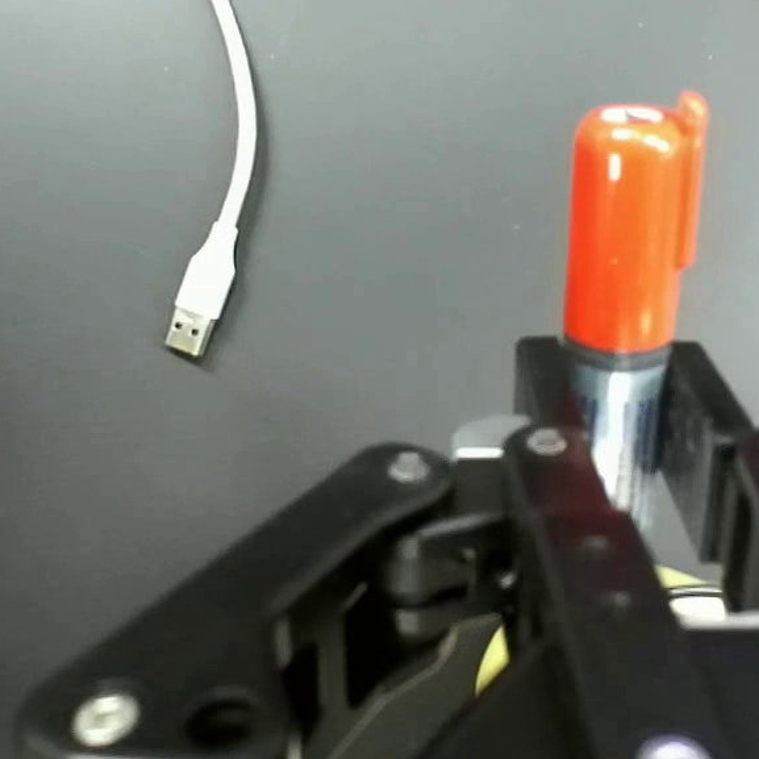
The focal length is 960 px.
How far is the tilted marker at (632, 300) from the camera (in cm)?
15.4
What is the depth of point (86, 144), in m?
0.299
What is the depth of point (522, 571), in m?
0.106
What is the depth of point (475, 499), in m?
0.124
